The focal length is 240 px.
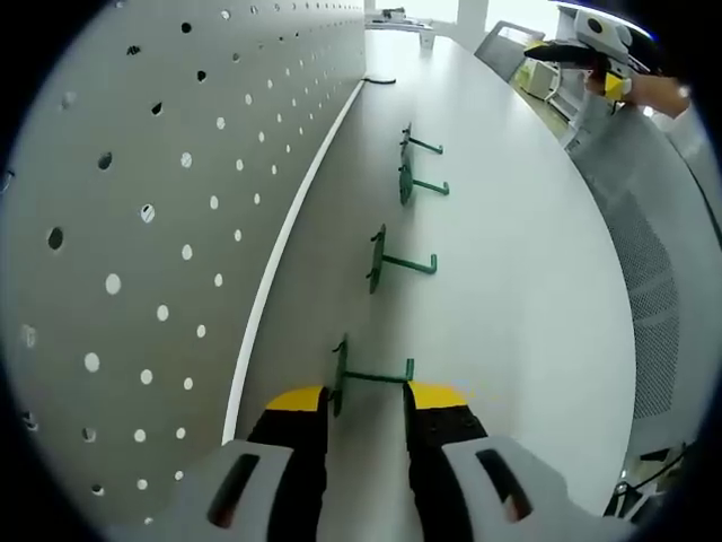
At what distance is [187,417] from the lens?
2.86 inches

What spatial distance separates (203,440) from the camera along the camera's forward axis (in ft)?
0.26

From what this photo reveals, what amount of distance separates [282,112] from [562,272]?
245mm

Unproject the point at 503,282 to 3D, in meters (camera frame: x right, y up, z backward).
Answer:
(0.099, -0.005, -0.149)

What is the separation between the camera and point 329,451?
10.7 cm

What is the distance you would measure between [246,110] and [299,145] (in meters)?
0.07

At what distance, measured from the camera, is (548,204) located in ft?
0.61

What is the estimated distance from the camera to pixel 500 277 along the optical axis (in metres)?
0.15

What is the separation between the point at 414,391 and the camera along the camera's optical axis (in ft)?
0.31

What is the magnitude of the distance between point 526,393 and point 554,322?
0.06m

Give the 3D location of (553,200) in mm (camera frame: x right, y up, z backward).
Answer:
(205, 82, -188)

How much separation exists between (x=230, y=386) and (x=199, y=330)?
48 millimetres

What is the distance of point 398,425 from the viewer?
0.11 m

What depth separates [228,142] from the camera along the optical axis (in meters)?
0.08

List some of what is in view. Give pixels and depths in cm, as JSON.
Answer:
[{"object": "white table", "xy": [509, 295], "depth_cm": 14.5}, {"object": "upright white pegboard", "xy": [169, 203], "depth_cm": 6.1}]

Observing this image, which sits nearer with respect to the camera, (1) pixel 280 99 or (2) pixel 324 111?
(1) pixel 280 99

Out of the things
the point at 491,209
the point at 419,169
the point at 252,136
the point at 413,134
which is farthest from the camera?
the point at 413,134

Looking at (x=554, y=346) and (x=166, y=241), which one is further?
(x=554, y=346)
